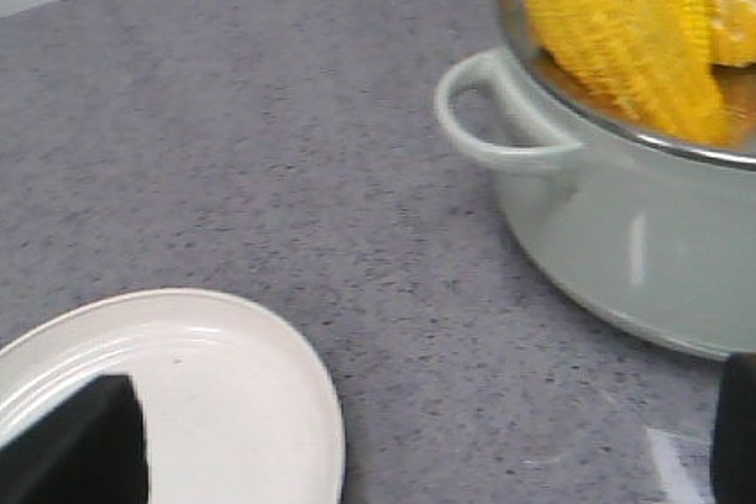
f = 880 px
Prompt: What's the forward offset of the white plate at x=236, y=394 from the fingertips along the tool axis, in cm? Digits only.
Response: 24.2

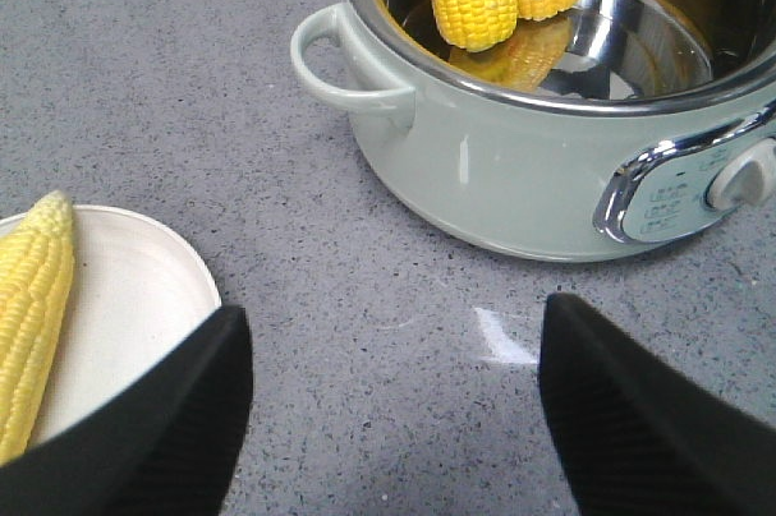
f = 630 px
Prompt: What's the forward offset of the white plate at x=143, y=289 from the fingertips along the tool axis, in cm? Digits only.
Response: 20.3

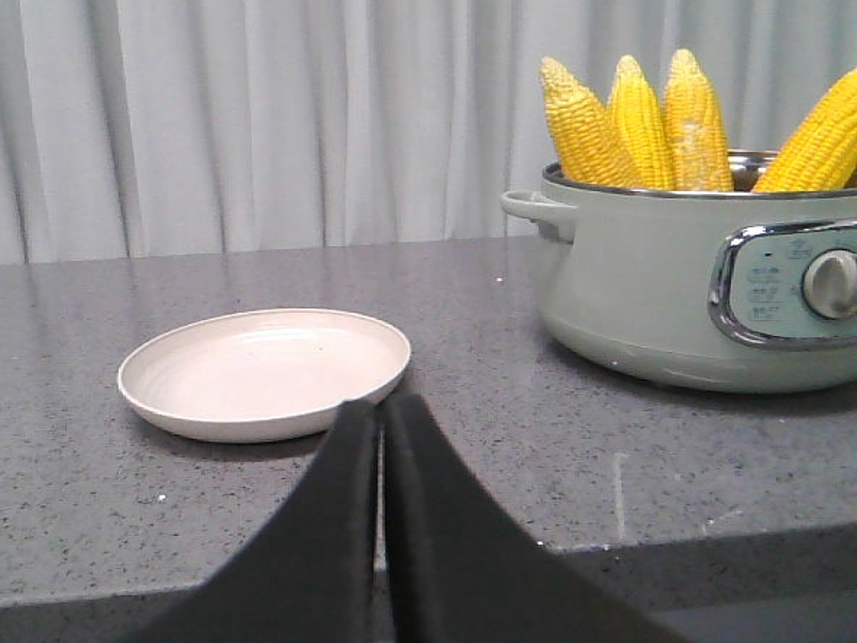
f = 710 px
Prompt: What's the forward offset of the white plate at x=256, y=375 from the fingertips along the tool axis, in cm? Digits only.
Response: 34.1

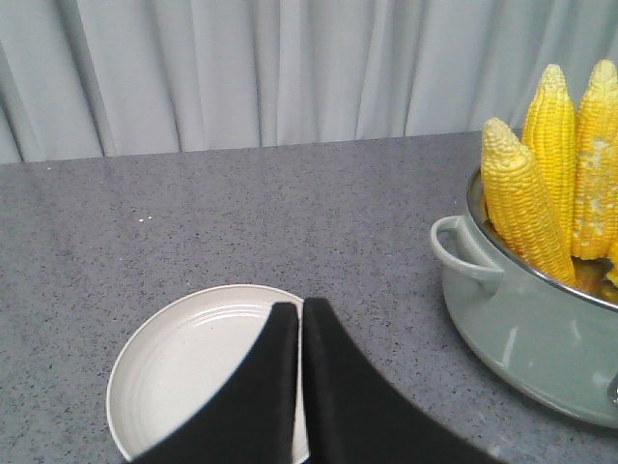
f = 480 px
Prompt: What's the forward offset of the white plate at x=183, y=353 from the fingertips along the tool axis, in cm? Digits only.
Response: 25.8

